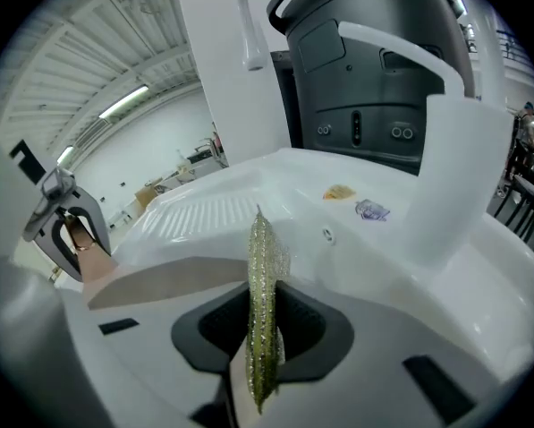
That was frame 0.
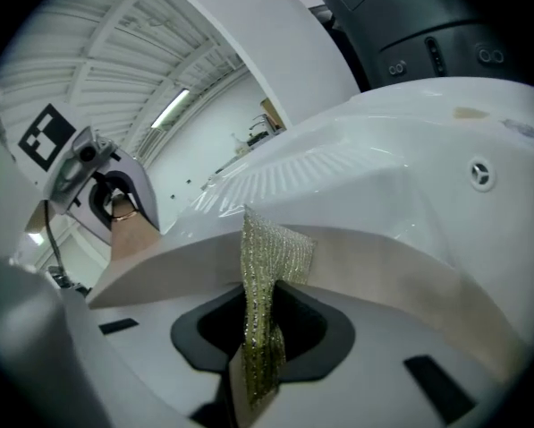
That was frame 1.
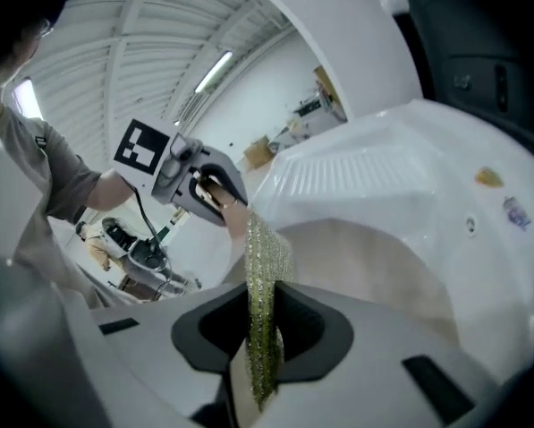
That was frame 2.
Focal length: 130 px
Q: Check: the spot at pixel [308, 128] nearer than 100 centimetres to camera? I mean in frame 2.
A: yes
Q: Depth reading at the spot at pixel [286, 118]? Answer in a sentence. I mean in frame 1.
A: The spot at pixel [286, 118] appears at a camera distance of 37.3 centimetres.
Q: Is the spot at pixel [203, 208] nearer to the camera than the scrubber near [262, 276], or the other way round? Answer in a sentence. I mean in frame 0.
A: Comparing the scrubber near [262, 276] and the spot at pixel [203, 208], the smaller distance from the camera belongs to the scrubber near [262, 276].
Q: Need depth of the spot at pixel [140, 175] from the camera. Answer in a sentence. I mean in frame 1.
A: Looking through the camera, the spot at pixel [140, 175] is about 12.0 centimetres away.
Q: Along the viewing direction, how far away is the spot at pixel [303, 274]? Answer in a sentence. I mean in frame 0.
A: The depth of the spot at pixel [303, 274] is 21.4 centimetres.
